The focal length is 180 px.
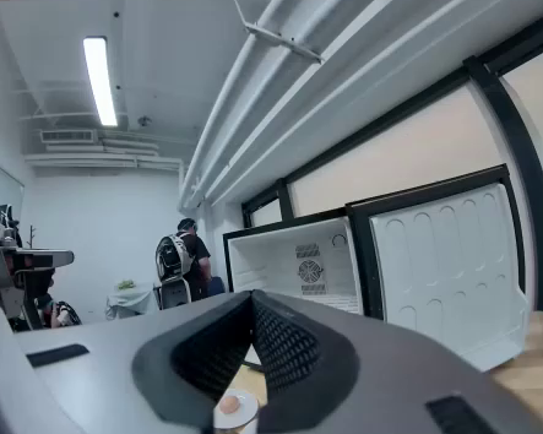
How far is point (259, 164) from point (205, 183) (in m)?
0.83

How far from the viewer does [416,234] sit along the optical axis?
32.8 cm

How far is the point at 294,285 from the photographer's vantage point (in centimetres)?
69.5

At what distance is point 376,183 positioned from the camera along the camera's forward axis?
3.580ft

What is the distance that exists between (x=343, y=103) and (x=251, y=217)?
5.975 feet

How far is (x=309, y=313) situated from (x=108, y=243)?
3221 millimetres

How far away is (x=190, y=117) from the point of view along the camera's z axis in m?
2.43

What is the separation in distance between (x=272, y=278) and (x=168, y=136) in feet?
10.02

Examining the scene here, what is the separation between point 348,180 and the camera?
1.26 meters

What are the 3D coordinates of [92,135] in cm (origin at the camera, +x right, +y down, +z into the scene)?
(-250.4, -111.0, 176.9)

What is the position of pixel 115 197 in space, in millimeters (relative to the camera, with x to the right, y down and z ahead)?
(-2444, -260, 2337)

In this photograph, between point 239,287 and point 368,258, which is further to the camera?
point 239,287

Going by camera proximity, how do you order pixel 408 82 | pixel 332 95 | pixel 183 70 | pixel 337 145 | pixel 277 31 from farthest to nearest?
pixel 183 70
pixel 337 145
pixel 332 95
pixel 408 82
pixel 277 31

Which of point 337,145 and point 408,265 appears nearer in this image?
point 408,265

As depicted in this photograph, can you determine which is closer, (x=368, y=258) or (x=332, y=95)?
(x=368, y=258)

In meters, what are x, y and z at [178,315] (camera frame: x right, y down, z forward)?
(-0.042, 0.046, 0.075)

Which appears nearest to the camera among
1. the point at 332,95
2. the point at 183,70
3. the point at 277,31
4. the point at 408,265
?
the point at 408,265

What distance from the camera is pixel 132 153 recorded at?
2.31 m

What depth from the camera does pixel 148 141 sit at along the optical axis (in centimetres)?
250.2

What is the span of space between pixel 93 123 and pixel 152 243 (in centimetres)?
202.8

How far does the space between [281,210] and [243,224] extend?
0.86 metres

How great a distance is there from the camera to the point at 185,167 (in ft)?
9.39

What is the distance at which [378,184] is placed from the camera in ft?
3.56
